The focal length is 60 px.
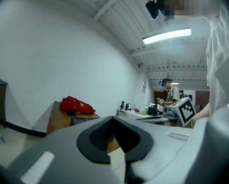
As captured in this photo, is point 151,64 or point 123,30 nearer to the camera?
point 123,30

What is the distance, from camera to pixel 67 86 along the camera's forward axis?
0.85 meters

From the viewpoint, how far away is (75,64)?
904 millimetres

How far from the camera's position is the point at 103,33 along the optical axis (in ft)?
3.93

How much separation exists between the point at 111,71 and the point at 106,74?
20.0cm

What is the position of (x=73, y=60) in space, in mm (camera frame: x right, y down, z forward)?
(-692, -544, 862)

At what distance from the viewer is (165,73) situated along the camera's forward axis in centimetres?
288.2

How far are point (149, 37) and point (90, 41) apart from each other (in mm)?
1318

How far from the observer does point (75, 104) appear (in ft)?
2.40

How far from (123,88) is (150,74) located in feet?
8.80

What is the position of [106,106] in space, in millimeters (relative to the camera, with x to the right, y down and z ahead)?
(-189, 357, 1505)

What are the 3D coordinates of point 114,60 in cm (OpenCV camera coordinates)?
(2.0, -83.8, 156.7)

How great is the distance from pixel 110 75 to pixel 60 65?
1070 millimetres

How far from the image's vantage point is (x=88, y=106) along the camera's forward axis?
957 mm

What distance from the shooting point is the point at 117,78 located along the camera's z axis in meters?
1.71

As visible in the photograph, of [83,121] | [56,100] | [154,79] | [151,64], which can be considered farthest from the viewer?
[154,79]

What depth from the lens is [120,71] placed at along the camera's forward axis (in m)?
1.77

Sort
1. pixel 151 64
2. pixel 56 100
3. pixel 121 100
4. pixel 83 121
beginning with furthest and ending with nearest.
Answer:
pixel 151 64 → pixel 121 100 → pixel 56 100 → pixel 83 121

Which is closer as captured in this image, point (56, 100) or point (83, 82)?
point (56, 100)

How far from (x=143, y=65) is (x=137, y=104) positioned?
1.81 meters

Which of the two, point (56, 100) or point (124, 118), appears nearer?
point (124, 118)

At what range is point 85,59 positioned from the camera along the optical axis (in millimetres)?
1005

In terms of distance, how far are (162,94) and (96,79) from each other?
17.362 feet
